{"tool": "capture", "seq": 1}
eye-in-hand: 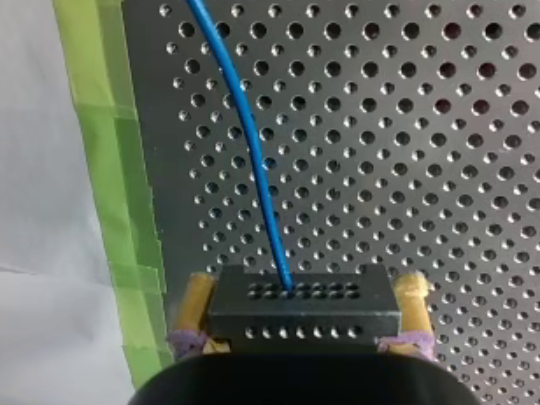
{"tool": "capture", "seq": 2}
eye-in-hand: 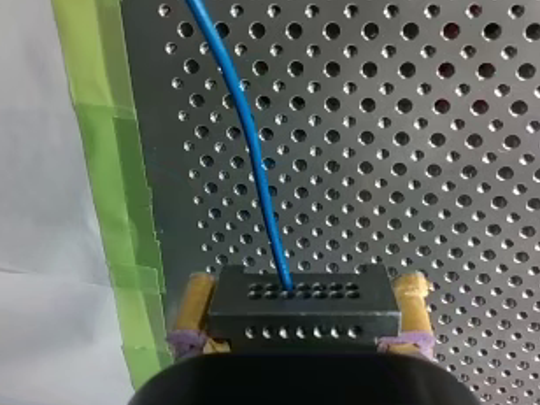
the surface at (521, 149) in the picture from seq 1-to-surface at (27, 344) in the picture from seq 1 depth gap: 0.20 m
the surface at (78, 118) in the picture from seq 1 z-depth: 0.34 m
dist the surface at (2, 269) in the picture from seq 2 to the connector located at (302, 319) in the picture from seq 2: 0.40 m
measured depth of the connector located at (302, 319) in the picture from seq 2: 0.11 m
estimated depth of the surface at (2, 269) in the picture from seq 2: 0.44 m
